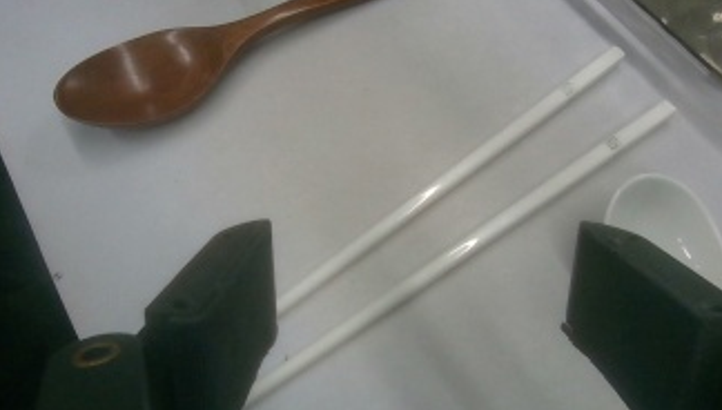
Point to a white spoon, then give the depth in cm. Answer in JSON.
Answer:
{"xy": [674, 219], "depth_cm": 16.1}

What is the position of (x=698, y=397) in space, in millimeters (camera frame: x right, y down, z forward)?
(47, 27, 65)

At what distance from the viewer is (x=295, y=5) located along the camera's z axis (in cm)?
20.8

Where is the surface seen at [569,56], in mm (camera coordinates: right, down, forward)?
(89, -63, 205)

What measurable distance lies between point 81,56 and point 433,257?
0.573 feet

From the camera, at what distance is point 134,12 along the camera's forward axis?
22.3 cm

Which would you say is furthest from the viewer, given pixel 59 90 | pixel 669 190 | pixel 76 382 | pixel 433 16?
pixel 433 16

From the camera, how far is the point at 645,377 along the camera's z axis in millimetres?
74

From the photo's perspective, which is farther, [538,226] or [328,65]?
[328,65]

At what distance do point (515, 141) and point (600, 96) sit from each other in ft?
0.14

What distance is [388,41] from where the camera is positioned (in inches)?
8.34

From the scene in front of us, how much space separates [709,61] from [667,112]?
3.0 cm

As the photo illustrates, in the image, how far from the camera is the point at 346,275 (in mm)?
175

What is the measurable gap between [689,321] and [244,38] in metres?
0.19

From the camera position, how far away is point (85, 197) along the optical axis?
0.19 meters

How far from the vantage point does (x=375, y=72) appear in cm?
20.7

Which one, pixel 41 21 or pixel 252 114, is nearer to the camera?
pixel 252 114

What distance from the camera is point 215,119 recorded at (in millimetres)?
201
